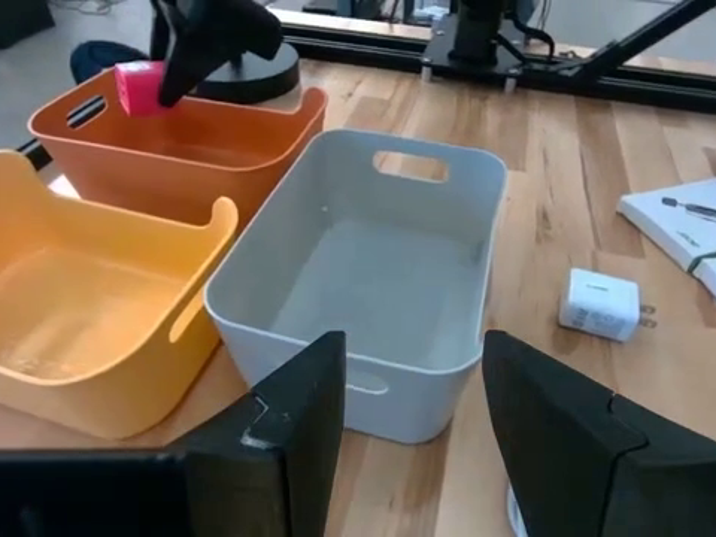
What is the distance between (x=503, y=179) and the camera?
33.9 centimetres

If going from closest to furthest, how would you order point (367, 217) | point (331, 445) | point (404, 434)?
point (331, 445) → point (404, 434) → point (367, 217)

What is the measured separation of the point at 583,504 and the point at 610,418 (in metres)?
0.012

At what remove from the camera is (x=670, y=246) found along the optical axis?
379 mm

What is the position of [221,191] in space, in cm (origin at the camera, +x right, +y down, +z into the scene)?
(-9.3, -5.2, 33.5)

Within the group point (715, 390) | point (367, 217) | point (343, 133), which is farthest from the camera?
point (367, 217)

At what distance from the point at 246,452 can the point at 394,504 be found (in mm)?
212

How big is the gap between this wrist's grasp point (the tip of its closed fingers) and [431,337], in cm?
21.6

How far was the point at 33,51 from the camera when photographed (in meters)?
2.971

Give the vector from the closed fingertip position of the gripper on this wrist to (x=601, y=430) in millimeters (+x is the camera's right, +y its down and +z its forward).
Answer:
(16, 1, -48)

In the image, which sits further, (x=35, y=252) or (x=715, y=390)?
(x=35, y=252)

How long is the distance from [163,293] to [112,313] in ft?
0.113

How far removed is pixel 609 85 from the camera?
0.591 m

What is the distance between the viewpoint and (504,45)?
0.613 meters

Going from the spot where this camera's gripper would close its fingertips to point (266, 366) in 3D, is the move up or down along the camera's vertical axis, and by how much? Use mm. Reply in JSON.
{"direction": "down", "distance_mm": 30}

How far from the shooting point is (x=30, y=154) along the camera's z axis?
1.482 ft

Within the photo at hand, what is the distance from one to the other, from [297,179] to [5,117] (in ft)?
8.840

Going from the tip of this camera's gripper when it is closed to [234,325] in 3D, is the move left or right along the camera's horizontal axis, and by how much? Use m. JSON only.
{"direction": "left", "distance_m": 0.072}

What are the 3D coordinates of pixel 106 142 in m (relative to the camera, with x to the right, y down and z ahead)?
(-0.217, -0.109, 0.428)

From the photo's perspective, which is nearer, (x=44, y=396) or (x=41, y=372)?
(x=44, y=396)

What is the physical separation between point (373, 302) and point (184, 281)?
0.136 metres

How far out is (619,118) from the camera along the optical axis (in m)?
0.560

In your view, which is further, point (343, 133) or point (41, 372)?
point (343, 133)

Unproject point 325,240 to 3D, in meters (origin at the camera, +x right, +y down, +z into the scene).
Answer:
(-0.025, -0.022, 0.391)

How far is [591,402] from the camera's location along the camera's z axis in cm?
6.9

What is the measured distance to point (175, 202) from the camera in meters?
0.359

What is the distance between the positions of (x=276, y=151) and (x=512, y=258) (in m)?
0.238
